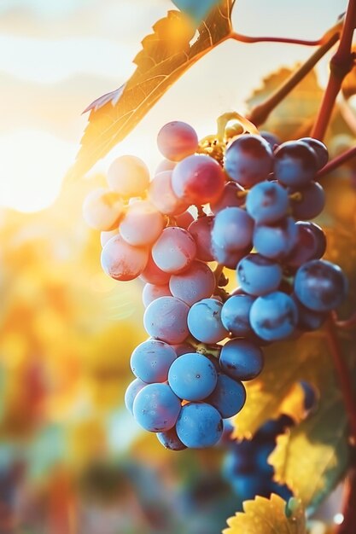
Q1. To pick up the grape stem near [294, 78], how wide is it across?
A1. Just about 0.2 inches.

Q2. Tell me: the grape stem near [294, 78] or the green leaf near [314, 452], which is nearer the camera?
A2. The grape stem, it seems.

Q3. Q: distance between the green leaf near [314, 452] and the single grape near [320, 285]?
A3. About 7.7 inches.

